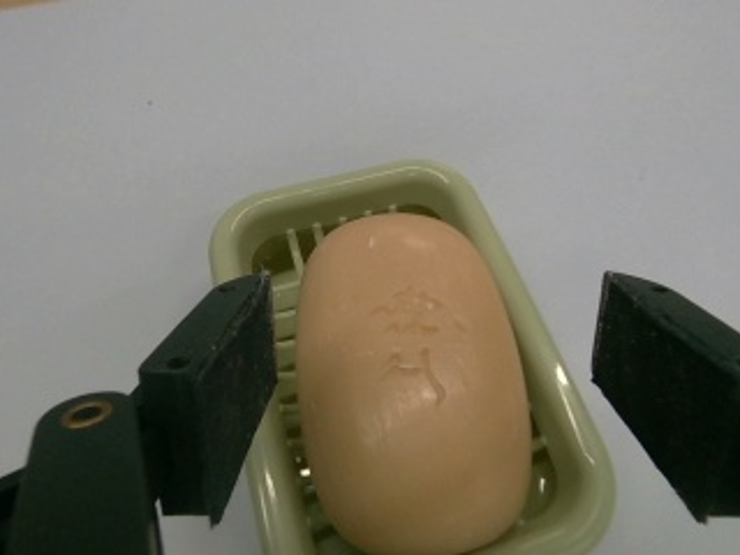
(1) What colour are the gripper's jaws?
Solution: Black or very dark
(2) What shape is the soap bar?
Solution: The soap bar is a rounded oblong.
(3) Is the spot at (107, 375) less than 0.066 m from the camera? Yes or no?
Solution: No
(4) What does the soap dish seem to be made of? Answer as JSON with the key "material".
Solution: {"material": "plastic"}
